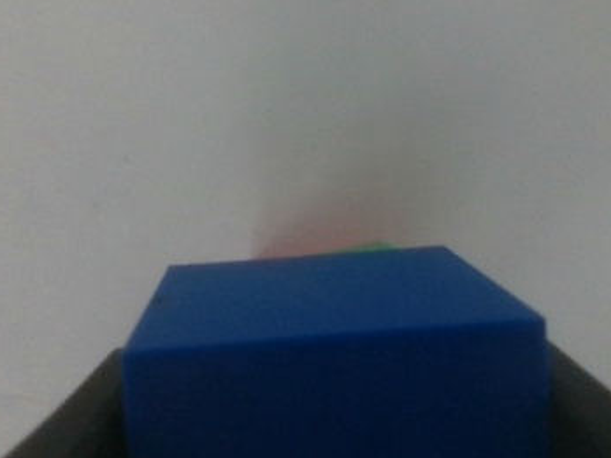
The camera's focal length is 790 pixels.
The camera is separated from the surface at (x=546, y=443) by 102 millimetres.
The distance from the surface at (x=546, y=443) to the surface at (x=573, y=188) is 188 millimetres.
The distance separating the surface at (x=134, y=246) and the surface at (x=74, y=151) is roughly 39 millimetres.
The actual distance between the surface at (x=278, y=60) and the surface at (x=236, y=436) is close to 195 millimetres.
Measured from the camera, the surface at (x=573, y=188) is 275 millimetres away.
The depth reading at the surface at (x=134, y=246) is 277 millimetres.
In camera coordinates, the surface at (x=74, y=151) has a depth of 277 millimetres.
